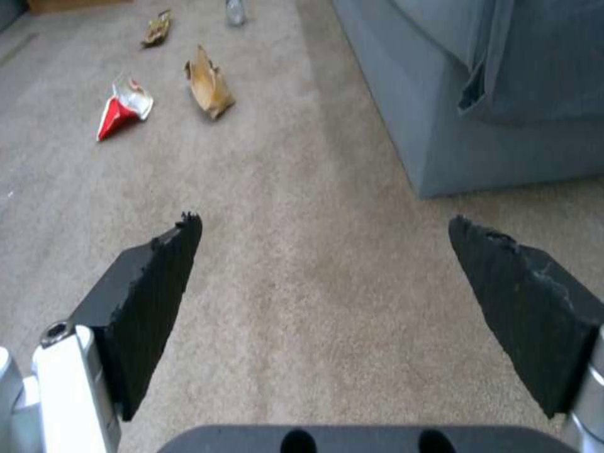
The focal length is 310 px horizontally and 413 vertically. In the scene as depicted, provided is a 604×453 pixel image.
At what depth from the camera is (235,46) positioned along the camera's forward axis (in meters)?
0.923

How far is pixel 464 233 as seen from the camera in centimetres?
11.3

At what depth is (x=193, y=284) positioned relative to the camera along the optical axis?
1.409 feet

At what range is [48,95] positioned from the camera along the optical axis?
83.3cm

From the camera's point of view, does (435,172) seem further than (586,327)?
Yes

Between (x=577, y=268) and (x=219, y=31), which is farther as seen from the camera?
(x=219, y=31)

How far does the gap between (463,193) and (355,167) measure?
0.580ft

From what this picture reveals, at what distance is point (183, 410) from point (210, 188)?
0.297 meters

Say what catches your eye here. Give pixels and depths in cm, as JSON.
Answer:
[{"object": "wrappers", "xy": [122, 107], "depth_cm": 66.6}]

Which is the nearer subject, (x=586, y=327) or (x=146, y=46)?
(x=586, y=327)

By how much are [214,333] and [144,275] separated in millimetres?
323

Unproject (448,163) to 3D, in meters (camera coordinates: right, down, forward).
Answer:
(0.208, -0.069, 0.443)

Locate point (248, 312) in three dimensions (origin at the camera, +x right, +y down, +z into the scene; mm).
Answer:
(-71, 82, 398)

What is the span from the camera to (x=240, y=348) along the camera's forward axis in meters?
0.370

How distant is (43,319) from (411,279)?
19.65 inches

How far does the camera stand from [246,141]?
2.048ft

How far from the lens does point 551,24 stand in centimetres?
29.0

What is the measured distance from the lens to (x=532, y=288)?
84 millimetres
